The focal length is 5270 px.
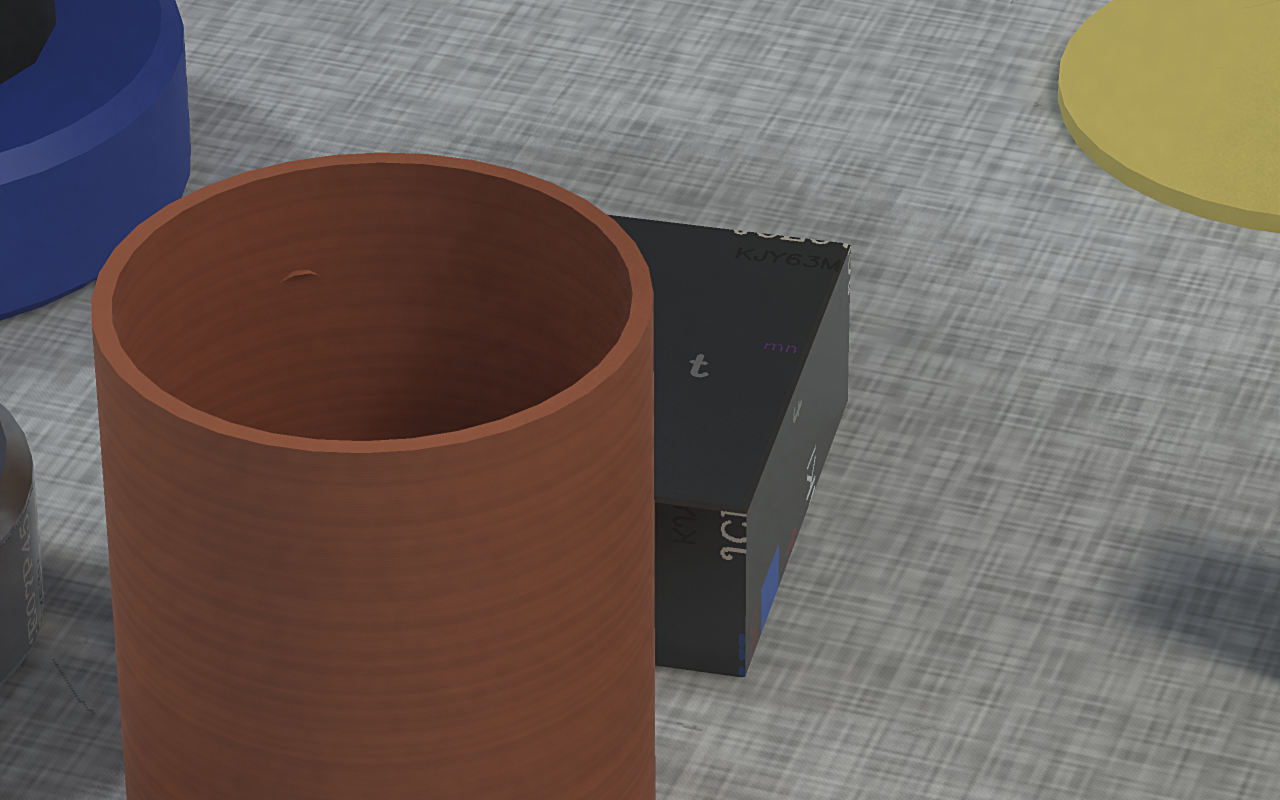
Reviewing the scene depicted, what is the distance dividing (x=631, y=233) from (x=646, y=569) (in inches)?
6.19

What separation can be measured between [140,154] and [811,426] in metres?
0.147

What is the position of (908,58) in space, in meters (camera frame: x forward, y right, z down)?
(1.051, 0.054, -0.068)

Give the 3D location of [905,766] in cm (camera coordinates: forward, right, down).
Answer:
(85.7, 4.3, 6.0)

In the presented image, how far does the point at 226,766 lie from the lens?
0.771 metres

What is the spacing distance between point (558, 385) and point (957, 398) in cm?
15.7

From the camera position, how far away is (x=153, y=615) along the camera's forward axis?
767 mm

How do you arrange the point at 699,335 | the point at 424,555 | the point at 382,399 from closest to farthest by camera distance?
the point at 424,555 < the point at 382,399 < the point at 699,335

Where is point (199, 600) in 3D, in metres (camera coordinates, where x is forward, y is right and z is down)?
(0.757, -0.063, 0.029)

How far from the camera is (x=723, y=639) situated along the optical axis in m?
0.873

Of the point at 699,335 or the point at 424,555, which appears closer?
the point at 424,555

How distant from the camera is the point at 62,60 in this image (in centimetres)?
98.1

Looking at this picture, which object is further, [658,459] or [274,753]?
[658,459]

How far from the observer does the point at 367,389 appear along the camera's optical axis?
0.821 m

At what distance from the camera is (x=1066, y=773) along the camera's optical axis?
0.856m

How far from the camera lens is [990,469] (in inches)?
36.57

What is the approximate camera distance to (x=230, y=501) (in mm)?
743

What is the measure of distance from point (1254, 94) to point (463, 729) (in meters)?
0.323

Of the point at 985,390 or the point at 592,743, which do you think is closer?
the point at 592,743

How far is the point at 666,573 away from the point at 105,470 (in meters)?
0.129

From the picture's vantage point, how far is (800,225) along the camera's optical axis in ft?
3.274

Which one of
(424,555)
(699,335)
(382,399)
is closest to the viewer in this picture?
(424,555)

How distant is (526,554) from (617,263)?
0.172 ft
